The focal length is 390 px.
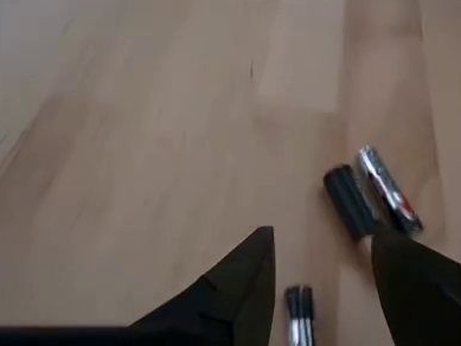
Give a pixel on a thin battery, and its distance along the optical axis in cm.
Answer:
(300, 333), 13.0 cm

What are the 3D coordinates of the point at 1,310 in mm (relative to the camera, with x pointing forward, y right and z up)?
(140, -75, -46)

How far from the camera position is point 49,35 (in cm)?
21.5

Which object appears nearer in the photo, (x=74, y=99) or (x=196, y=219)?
(x=196, y=219)

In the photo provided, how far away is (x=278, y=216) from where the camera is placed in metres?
0.158

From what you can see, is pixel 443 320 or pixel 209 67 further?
pixel 209 67

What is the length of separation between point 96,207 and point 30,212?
0.079 feet

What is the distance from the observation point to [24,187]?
0.542 feet

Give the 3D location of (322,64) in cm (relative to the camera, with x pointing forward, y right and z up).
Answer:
(20.8, 5.2, 6.0)

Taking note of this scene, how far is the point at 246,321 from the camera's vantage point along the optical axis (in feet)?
0.218

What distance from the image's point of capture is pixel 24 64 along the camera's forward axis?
0.666 ft

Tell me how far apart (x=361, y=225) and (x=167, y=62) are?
0.129 meters

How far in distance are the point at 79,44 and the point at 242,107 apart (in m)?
0.092

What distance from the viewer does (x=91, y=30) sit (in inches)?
8.59

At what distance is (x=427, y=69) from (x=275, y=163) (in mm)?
115

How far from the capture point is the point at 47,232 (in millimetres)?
155

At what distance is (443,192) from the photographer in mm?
164

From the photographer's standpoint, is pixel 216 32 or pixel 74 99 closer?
pixel 74 99
